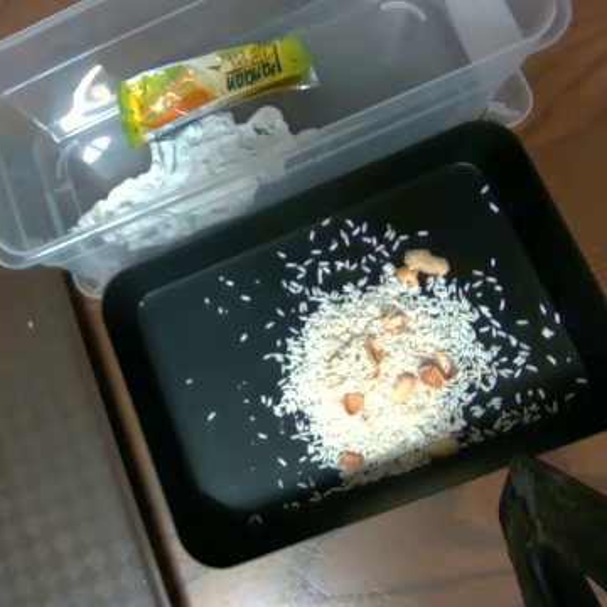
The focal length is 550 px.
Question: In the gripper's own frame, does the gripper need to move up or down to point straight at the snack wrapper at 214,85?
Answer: up

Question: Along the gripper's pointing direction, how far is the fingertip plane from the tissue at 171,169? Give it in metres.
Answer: 0.302 m

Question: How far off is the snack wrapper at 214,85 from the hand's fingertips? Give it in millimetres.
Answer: 326 mm

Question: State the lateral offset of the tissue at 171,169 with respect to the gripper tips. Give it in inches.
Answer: left by 1.5 in

